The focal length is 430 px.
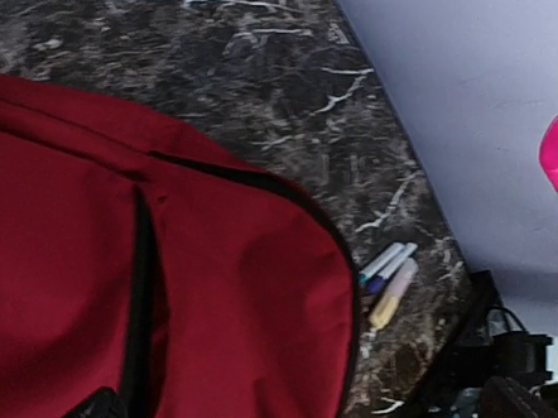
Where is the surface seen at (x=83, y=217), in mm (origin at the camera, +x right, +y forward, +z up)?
(-135, 280, -7)

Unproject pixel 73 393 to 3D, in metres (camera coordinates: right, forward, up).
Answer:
(-0.122, 0.222, -0.110)

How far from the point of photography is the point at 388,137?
61.7 cm

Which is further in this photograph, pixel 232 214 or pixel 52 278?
pixel 232 214

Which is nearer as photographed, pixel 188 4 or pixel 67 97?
pixel 67 97

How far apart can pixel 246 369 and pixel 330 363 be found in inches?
2.75

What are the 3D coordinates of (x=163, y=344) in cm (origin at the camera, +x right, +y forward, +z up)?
(-8.2, 29.0, -9.6)

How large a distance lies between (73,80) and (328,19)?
0.403 metres

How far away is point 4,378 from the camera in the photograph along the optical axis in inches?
8.34

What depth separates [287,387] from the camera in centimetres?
34.3

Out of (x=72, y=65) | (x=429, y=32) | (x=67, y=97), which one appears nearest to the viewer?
(x=67, y=97)

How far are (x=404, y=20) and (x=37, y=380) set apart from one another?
68.5 cm

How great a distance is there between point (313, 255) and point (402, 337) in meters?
0.253

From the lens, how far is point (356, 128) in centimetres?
57.4

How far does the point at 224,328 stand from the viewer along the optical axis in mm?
346

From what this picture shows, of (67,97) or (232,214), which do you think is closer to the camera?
(67,97)

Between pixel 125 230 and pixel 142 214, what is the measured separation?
19 millimetres

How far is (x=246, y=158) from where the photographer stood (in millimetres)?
447

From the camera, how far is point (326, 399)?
33.0cm

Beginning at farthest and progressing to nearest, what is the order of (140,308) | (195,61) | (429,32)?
1. (429,32)
2. (195,61)
3. (140,308)

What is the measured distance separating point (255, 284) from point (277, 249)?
0.035 meters

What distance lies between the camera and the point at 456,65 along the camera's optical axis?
0.616 meters

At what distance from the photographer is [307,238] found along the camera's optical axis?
36.0 cm
